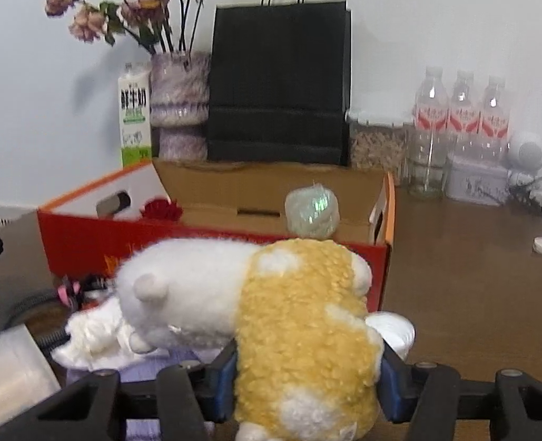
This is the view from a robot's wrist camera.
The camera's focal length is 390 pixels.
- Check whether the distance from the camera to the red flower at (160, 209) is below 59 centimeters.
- yes
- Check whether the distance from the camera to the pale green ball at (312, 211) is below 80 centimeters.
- yes
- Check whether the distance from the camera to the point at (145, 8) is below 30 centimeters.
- no
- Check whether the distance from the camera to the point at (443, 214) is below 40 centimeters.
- no
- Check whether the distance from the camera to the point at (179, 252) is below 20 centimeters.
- yes
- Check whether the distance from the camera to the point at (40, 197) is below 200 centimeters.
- yes
